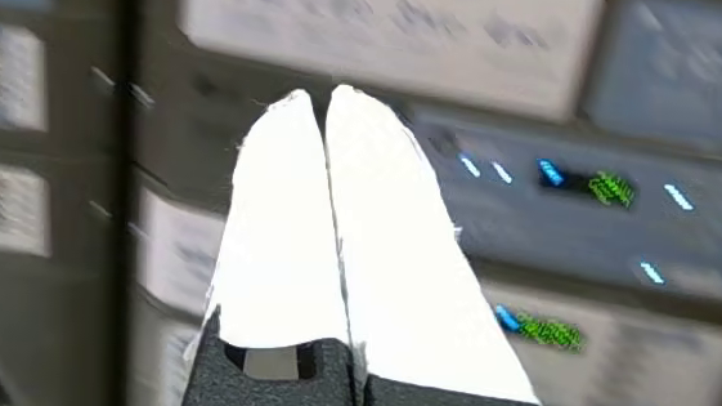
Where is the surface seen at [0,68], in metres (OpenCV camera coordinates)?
(-0.302, -0.112, 0.668)

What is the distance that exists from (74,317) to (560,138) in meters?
0.495

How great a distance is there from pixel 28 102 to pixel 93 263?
178mm

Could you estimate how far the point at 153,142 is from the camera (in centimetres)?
68.5

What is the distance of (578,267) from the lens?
2.144 feet

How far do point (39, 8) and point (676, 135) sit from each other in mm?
484

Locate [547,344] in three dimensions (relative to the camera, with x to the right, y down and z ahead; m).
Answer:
(0.144, 0.110, 0.693)

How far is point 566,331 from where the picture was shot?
2.243ft

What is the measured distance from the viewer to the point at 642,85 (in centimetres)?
57.8

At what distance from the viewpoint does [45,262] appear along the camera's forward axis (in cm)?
77.0

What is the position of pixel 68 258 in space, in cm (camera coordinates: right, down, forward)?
(-27.6, 5.3, 77.2)

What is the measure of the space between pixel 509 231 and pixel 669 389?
192 millimetres

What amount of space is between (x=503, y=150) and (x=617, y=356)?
0.200 meters

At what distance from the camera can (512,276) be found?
664 mm

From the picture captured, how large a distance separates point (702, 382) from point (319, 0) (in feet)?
1.377

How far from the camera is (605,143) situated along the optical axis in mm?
601

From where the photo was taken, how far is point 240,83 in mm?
625

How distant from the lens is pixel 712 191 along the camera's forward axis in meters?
0.614
